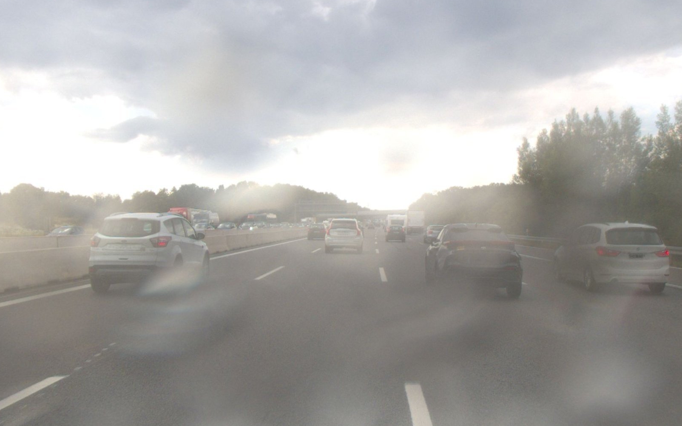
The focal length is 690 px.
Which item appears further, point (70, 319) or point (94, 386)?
point (70, 319)

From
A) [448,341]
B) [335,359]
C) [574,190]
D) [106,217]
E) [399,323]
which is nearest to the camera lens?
[335,359]

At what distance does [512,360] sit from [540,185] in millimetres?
55261

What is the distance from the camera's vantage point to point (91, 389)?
256 inches

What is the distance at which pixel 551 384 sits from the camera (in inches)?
260

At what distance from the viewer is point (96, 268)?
12.6 meters

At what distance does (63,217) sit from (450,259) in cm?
718

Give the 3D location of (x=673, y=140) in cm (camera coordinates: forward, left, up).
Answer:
(3407, -1674, 350)

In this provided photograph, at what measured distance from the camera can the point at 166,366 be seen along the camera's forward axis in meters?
7.52

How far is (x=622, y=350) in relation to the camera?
8401 millimetres

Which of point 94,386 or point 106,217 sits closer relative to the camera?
point 94,386

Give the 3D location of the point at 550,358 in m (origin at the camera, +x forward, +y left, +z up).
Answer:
(7.99, -2.46, -1.63)

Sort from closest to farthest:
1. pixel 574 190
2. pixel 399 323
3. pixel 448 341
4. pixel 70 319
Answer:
pixel 448 341 < pixel 399 323 < pixel 70 319 < pixel 574 190

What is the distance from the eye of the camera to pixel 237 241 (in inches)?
1614

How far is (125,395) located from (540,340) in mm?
5502

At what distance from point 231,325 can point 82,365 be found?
3.35m

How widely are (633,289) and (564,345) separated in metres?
6.86

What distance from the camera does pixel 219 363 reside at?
7.70 m

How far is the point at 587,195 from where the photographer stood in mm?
50550

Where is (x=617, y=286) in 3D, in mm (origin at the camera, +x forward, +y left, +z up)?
(14839, -6047, -1528)

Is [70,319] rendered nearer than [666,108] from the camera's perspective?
Yes

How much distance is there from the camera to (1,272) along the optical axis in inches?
588

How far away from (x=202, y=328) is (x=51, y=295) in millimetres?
6180
